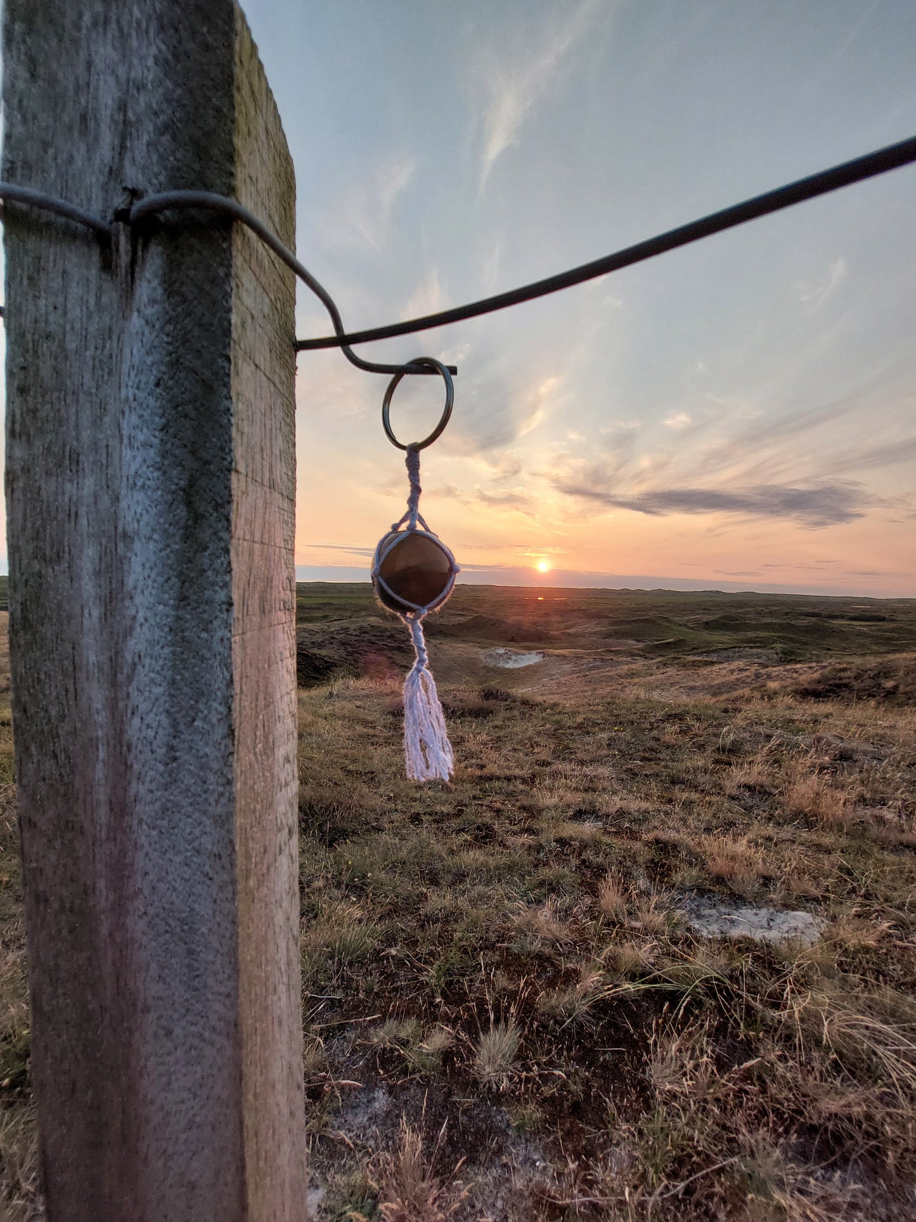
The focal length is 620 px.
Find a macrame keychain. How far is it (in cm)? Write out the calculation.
Position in the image: (416, 595)
Edges: (413, 361), (424, 779)
Size in the image = sqrt((424 - 413)^2 + (779 - 361)^2) = 418 px
Actual size ≈ 16.0 cm
Depth = focal length * actual size / size in the image = 620 * 16.0 / 418 = 23.7 cm
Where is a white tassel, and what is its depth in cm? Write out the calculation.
Position in the image: (424, 719)
Edges: (412, 617), (432, 780)
Size in the image = sqrt((432 - 412)^2 + (780 - 617)^2) = 164 px
Actual size ≈ 6.5 cm
Depth = focal length * actual size / size in the image = 620 * 6.5 / 164 = 24.6 cm
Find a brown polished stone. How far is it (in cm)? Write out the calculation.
Position in the image: (414, 571)
Edges: (397, 610), (428, 535)
Size in the image = sqrt((428 - 397)^2 + (610 - 535)^2) = 81 px
Actual size ≈ 3.1 cm
Depth = focal length * actual size / size in the image = 620 * 3.1 / 81 = 23.7 cm
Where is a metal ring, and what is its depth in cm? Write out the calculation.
Position in the image: (445, 409)
Edges: (399, 449), (440, 361)
Size in the image = sqrt((440 - 399)^2 + (449 - 361)^2) = 97 px
Actual size ≈ 3.0 cm
Depth = focal length * actual size / size in the image = 620 * 3.0 / 97 = 19.2 cm
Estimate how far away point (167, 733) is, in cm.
14.0
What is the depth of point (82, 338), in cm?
13.9
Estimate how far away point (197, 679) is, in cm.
14.0
